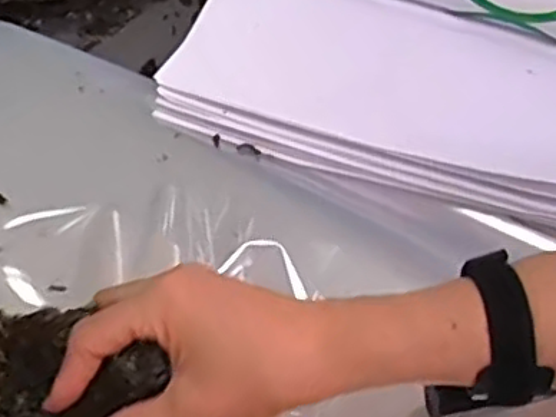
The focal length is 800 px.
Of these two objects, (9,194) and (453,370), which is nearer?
(453,370)

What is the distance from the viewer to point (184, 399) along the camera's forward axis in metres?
0.366

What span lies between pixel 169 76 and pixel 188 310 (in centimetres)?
31.4

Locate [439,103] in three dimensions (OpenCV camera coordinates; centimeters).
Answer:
(13.0, -8.4, 63.1)

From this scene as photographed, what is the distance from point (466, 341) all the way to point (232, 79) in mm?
346

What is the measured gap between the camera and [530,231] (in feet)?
1.806

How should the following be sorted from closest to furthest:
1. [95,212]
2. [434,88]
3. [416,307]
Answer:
[416,307] < [95,212] < [434,88]

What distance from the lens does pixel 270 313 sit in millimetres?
371

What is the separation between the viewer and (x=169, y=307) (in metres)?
0.365

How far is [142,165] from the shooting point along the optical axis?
1.910 ft

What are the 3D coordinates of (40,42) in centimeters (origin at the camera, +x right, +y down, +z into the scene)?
(-18.8, -13.4, 65.7)

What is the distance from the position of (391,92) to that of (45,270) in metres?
0.291

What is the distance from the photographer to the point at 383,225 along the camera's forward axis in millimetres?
570

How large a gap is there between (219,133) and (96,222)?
10.6 centimetres

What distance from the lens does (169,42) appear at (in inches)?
26.59

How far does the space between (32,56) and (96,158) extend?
0.399ft

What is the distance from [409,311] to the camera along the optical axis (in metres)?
0.361

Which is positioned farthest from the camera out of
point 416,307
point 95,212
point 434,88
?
point 434,88

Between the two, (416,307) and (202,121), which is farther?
(202,121)

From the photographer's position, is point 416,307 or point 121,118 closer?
point 416,307

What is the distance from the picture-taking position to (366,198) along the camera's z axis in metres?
0.575

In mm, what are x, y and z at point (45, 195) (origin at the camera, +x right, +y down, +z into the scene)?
(-159, -10, 579)

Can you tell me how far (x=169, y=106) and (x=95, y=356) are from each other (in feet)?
0.858
